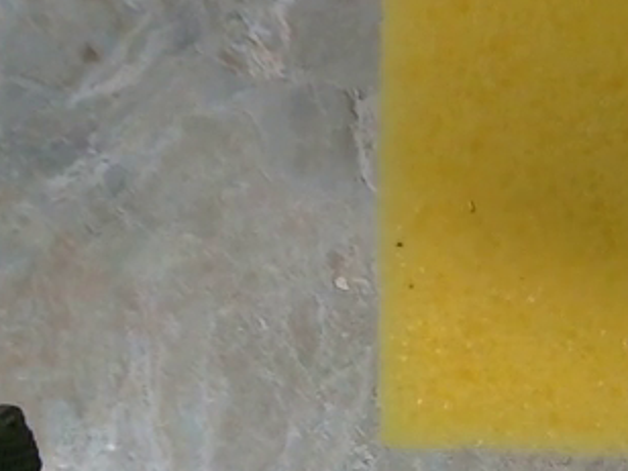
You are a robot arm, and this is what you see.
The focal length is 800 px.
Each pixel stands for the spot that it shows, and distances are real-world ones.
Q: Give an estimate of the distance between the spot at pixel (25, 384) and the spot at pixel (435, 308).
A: 11.5 centimetres
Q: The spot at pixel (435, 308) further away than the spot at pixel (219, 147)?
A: No
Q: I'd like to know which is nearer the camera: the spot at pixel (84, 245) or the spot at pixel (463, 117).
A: The spot at pixel (463, 117)
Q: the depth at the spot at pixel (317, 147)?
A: 20.2 centimetres
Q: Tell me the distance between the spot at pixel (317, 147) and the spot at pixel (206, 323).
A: 5.2 centimetres
